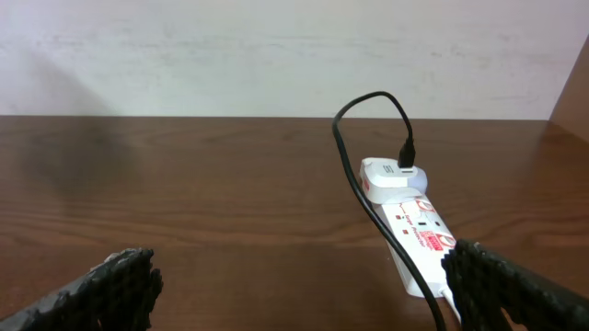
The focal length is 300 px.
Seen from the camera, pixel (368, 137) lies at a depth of 53.7 cm.
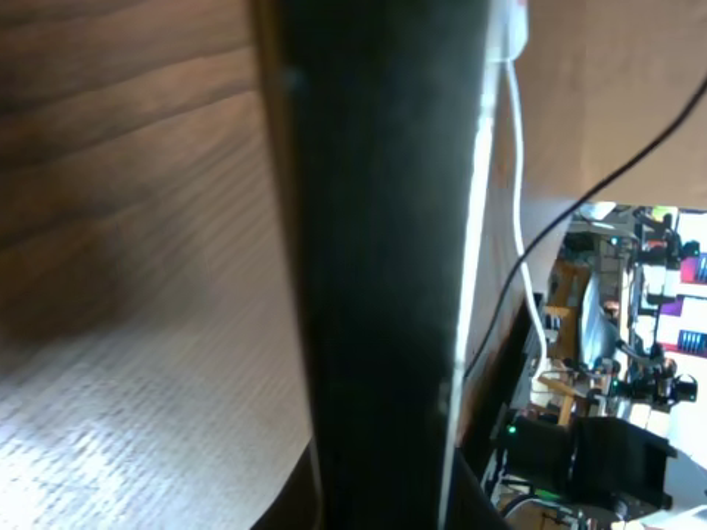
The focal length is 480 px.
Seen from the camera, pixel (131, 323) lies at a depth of 16.1 cm.
